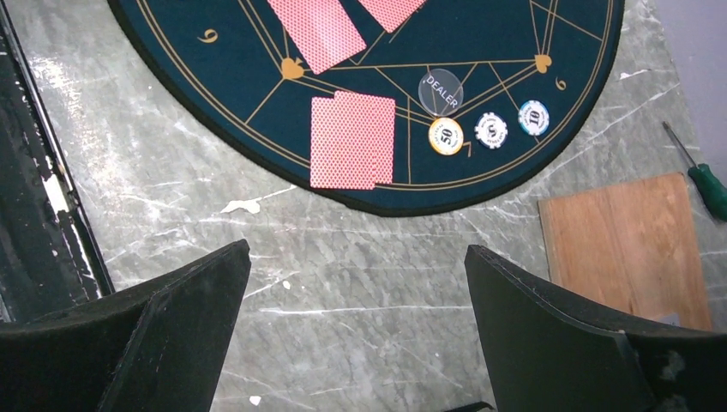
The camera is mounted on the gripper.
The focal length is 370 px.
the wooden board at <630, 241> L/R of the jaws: right
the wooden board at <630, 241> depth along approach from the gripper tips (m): 0.17
